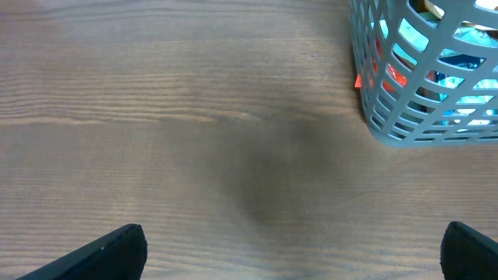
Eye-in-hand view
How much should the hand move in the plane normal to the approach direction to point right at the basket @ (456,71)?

4.5 in right / 1.3 in up.

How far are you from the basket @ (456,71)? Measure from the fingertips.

6.4 in.

